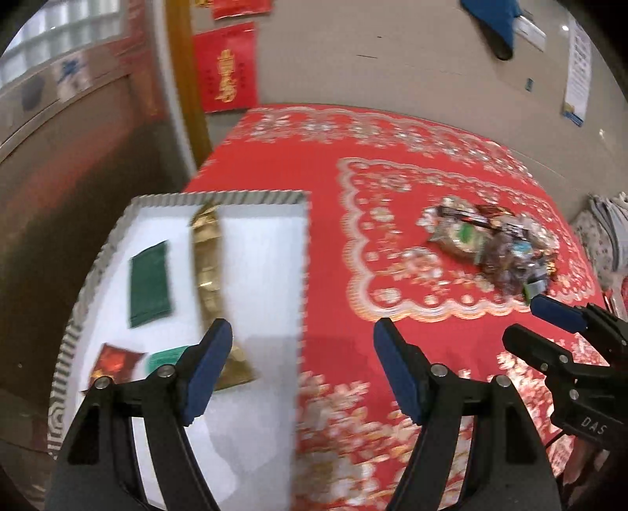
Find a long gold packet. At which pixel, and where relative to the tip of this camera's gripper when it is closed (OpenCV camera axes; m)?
(208, 275), offset (-0.077, -0.020, 0.059)

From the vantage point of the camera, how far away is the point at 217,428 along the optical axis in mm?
143

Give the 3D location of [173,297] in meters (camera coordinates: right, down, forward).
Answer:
(-0.126, 0.039, 0.212)

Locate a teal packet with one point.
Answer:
(163, 360)

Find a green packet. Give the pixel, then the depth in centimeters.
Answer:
(150, 285), 21.0 centimeters

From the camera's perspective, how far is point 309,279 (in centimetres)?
23.1

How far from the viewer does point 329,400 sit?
0.535 ft

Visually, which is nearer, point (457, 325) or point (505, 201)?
point (457, 325)

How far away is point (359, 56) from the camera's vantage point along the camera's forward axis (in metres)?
0.456

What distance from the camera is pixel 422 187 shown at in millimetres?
333

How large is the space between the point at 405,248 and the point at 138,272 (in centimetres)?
29.6

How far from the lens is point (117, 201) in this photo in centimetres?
39.0

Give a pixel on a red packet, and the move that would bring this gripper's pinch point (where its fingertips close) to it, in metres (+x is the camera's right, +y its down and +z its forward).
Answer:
(114, 364), offset (-0.156, 0.054, 0.011)

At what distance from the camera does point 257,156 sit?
0.375 meters

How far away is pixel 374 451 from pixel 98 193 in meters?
0.557

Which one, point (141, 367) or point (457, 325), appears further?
point (457, 325)

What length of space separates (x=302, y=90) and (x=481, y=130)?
578 millimetres

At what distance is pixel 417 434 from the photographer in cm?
13.9

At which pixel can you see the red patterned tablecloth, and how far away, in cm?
[275, 165], 35.7 cm

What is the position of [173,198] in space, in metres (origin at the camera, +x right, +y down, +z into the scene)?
(-0.155, -0.072, 0.257)

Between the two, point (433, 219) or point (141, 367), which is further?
point (433, 219)

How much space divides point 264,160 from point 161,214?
0.604 feet
